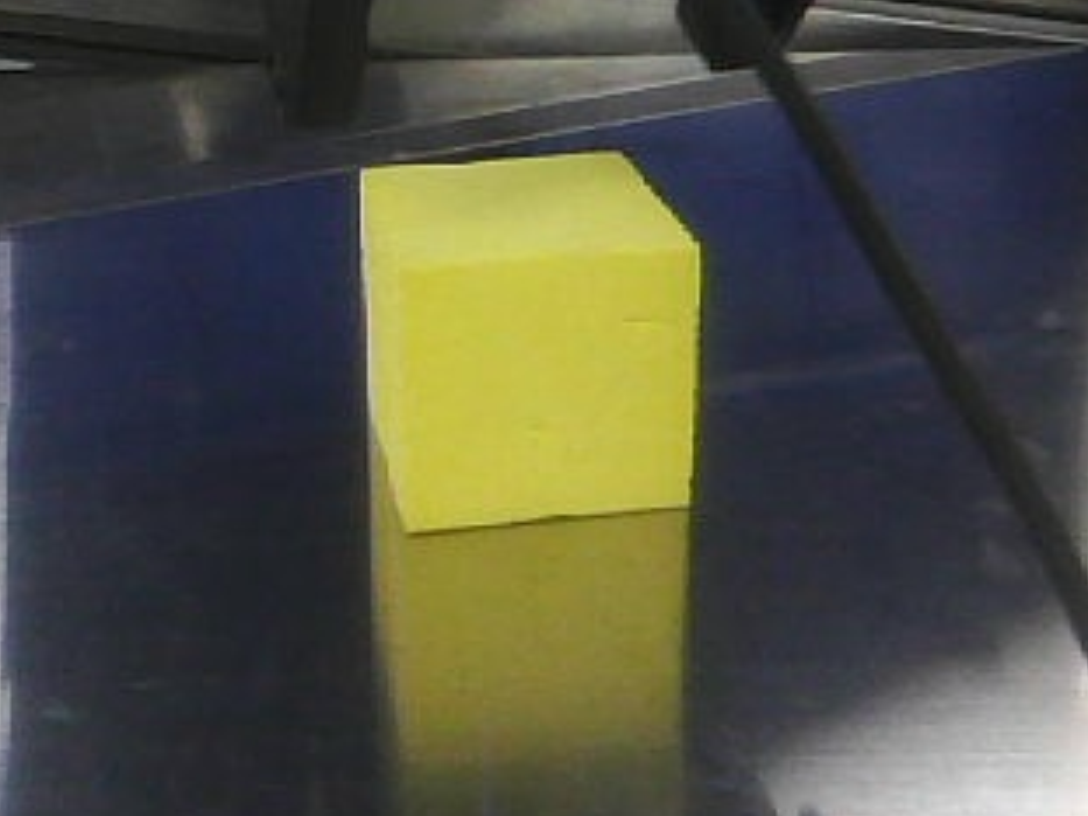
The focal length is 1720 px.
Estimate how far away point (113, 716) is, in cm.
30.4
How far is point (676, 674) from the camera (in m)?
0.373
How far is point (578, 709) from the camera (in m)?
0.375
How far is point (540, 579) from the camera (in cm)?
36.1
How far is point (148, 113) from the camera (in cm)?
69.4
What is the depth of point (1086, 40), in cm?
72.3
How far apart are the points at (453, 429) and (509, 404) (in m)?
0.012
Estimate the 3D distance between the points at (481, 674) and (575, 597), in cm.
2.6
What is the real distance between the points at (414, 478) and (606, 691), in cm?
7.0
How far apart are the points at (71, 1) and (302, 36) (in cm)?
40.4
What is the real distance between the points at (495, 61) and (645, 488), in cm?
36.8
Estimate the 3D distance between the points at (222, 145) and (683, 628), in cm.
38.5
